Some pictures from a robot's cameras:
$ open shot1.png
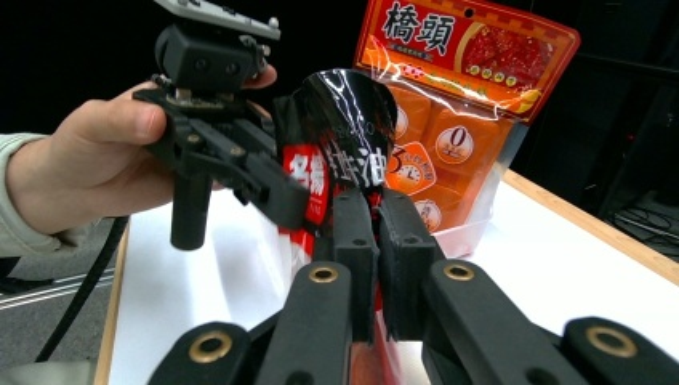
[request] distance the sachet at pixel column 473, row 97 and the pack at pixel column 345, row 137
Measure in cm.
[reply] 25.6 centimeters.
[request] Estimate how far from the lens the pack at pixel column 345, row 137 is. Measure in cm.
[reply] 12.1 centimeters.
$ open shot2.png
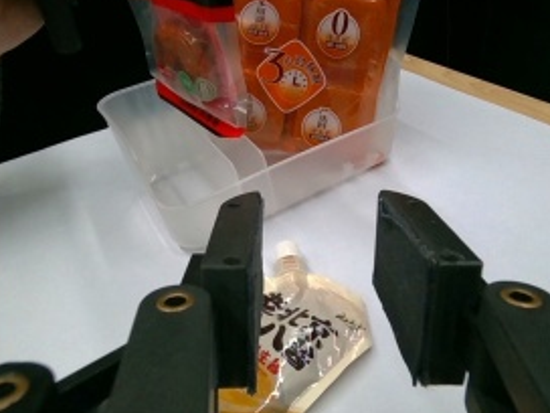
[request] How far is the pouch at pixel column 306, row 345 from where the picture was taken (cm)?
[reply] 24.9 centimeters.
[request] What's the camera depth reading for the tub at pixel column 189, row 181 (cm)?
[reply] 42.4 centimeters.
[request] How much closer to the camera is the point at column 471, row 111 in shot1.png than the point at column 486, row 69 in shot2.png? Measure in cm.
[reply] 119.3 centimeters.
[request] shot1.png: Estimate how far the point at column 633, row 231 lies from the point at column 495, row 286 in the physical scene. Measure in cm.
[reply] 198.8 centimeters.
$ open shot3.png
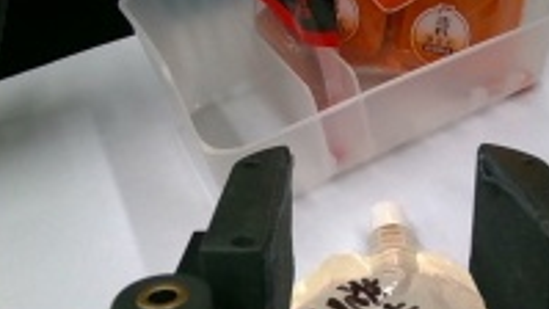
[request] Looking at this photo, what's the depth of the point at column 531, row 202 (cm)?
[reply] 7.9 centimeters.
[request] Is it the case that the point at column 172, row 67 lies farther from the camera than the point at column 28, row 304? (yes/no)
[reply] Yes.
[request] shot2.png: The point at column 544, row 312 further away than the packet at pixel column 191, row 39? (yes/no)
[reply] No.
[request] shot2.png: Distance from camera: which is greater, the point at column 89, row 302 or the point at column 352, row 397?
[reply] The point at column 89, row 302.
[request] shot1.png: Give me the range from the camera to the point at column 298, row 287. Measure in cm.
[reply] 6.5 centimeters.
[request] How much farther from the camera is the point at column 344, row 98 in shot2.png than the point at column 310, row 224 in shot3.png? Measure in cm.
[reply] 6.4 centimeters.
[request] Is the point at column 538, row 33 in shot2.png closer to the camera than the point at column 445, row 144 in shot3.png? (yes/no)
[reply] No.
